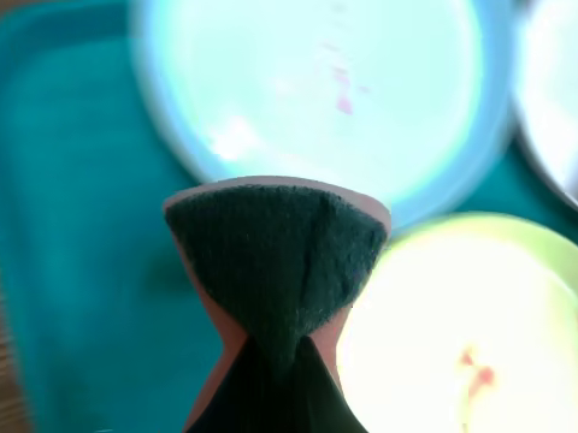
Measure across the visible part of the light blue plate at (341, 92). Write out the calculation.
True size ≈ 17.9 cm
Edge pixels: (154, 116), (509, 116)
Size in pixels = 509 - 154 = 355 px
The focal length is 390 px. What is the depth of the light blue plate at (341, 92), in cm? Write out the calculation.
Depth = focal length * true size / size in pixels = 390 * 17.9 / 355 = 19.7 cm
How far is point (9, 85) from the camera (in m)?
0.177
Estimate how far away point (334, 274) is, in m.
0.090
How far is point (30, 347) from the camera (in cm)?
16.9
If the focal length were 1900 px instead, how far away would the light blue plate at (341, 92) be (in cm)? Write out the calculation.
Depth = focal length * true size / size in pixels = 1900 * 17.9 / 355 = 95.8 cm
